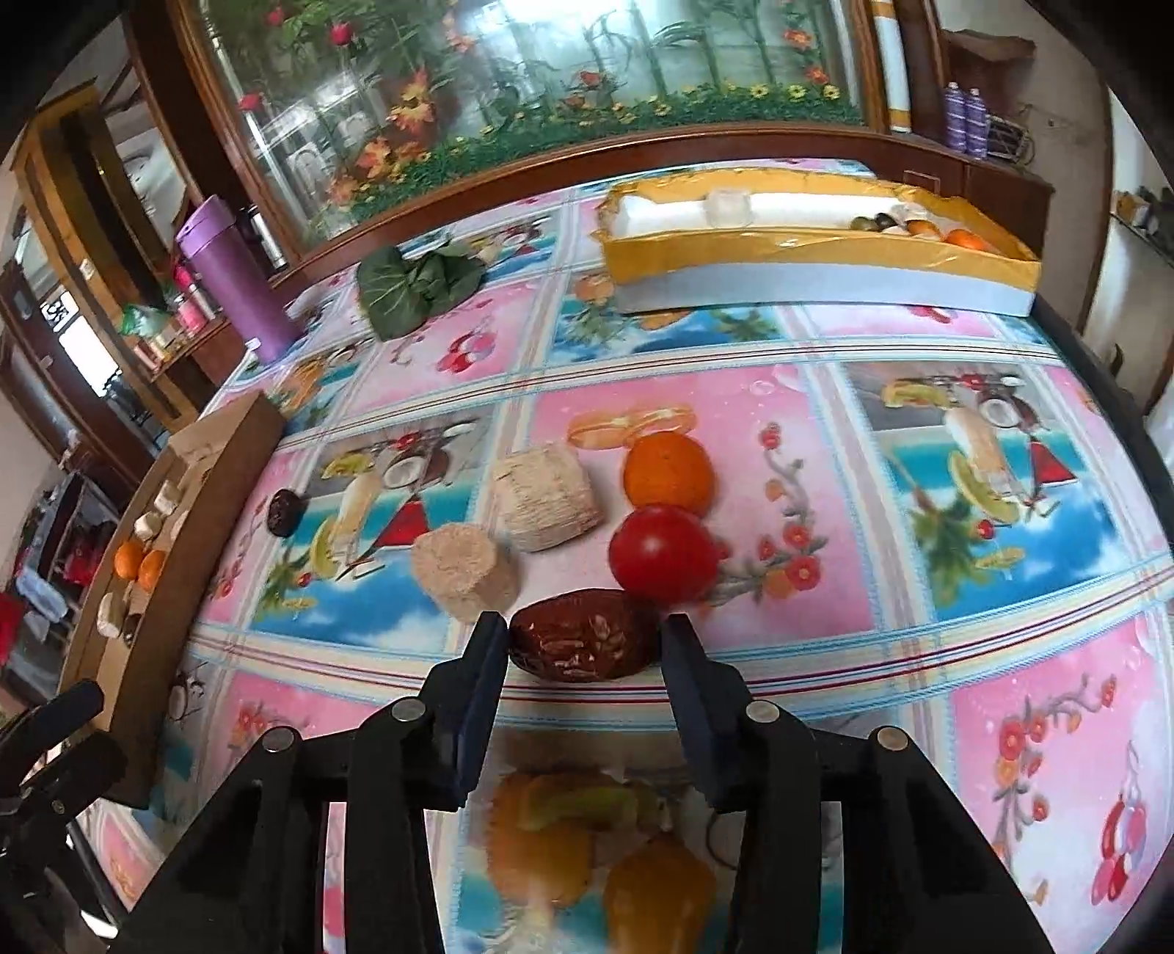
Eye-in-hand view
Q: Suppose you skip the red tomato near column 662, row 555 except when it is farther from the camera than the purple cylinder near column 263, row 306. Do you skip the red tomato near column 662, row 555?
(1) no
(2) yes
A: (2) yes
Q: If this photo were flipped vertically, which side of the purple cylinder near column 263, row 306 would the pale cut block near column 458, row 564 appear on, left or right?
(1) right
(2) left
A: (1) right
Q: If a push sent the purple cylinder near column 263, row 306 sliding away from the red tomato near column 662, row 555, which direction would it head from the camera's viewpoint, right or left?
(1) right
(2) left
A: (2) left
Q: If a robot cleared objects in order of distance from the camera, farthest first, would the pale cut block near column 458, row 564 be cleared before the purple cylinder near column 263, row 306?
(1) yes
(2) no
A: (2) no
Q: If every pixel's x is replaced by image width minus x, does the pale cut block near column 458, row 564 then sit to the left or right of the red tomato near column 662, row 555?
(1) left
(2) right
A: (2) right
